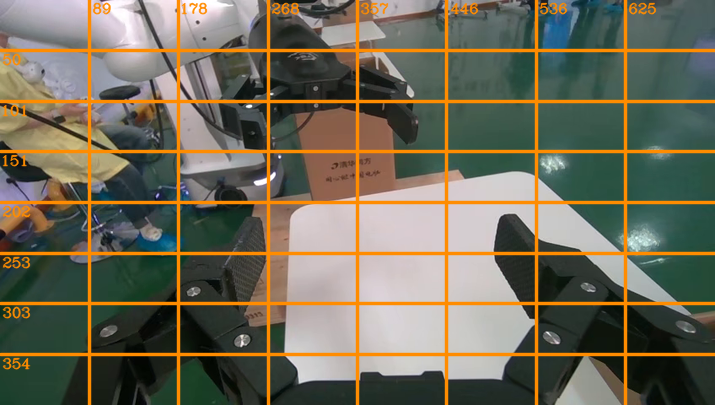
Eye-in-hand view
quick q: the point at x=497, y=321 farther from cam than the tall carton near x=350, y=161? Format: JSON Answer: {"answer": false}
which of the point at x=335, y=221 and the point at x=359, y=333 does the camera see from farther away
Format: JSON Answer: {"answer": "point at x=335, y=221"}
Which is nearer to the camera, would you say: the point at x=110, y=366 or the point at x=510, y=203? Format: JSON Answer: {"answer": "point at x=110, y=366"}
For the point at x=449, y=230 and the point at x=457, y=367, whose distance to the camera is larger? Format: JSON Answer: {"answer": "point at x=449, y=230"}
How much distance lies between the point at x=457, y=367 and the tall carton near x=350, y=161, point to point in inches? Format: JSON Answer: {"answer_in": 52.7}
